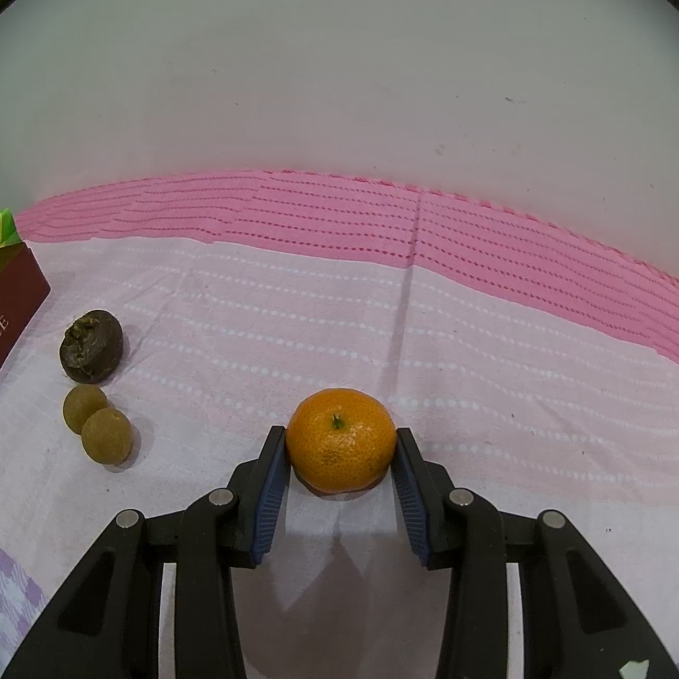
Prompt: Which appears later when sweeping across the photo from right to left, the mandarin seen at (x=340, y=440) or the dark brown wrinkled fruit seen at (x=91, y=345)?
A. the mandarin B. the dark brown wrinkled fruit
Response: B

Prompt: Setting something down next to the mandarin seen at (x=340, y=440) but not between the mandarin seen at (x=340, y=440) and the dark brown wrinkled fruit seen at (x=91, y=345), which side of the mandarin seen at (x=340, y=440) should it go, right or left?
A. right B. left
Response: A

